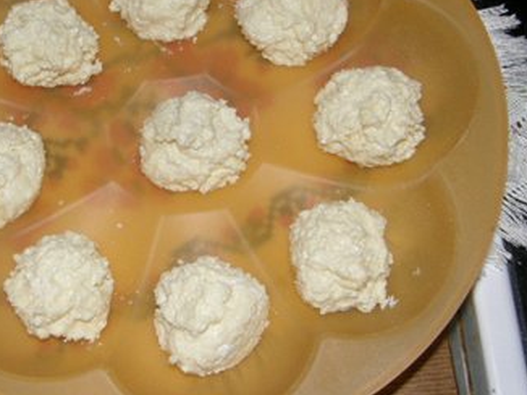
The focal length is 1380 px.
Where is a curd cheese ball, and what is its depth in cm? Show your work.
Pixel: (209, 314)
Edge pixels: (172, 363), (243, 271)
Apparent size = √((243 - 172)² + (363 - 271)²) = 116 px
Real size ≈ 4.9 cm
Depth = focal length × real size / apparent size = 1380 × 4.9 / 116 = 58.3 cm
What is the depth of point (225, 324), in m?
0.580
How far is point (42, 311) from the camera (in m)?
0.583
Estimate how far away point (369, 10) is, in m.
0.624
